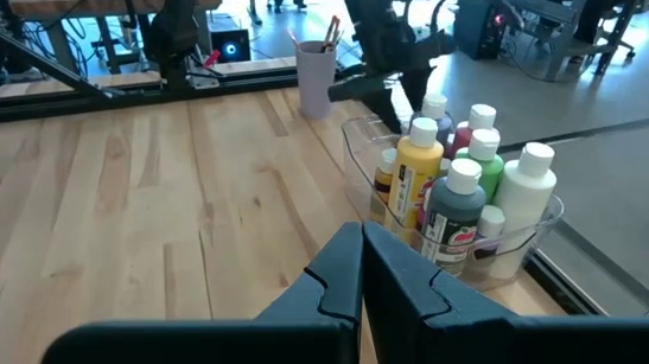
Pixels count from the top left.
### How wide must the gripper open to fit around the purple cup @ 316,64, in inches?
2.6 inches

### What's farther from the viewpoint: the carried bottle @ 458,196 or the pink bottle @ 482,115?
The pink bottle

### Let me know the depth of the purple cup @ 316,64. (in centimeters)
68.5 centimeters

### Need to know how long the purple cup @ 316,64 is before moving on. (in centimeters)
14.1 centimeters

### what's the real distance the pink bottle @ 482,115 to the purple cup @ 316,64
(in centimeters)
35.3 centimeters

